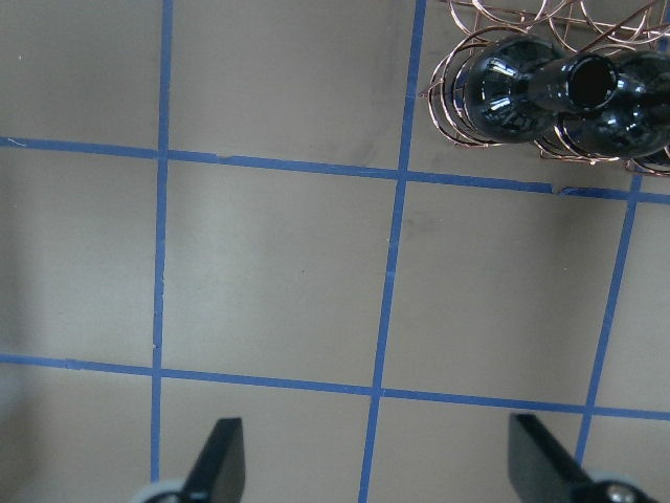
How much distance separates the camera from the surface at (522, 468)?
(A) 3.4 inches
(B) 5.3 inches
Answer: B
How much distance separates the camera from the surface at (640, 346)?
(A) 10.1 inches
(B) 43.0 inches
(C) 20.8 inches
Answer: C
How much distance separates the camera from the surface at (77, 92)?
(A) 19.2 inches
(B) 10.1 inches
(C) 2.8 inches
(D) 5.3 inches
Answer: A
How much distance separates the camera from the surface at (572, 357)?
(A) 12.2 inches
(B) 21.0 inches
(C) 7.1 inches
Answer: B
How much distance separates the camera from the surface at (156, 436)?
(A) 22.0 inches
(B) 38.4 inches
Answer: A
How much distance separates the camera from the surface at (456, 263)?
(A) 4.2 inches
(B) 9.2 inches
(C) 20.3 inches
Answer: C
